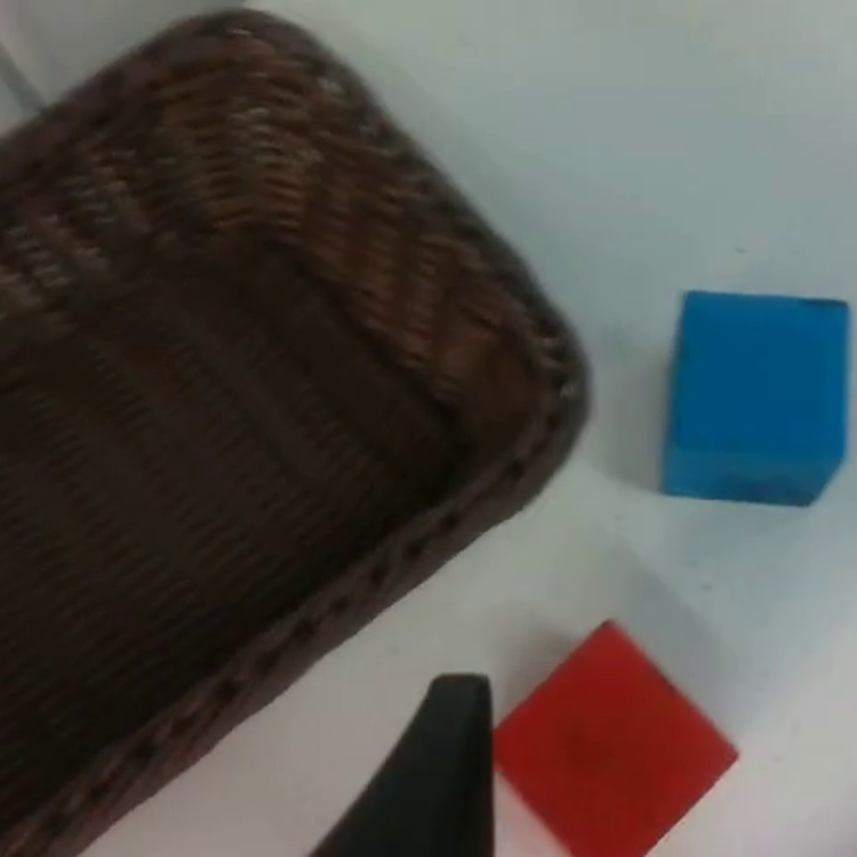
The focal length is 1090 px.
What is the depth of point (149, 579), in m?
0.34
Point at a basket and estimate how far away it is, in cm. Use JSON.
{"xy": [254, 375], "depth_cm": 36.1}
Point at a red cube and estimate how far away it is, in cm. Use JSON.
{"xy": [607, 750], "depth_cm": 27.9}
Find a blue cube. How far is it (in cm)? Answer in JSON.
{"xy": [757, 411], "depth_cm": 30.6}
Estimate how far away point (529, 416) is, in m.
0.29
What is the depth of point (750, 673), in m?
0.33
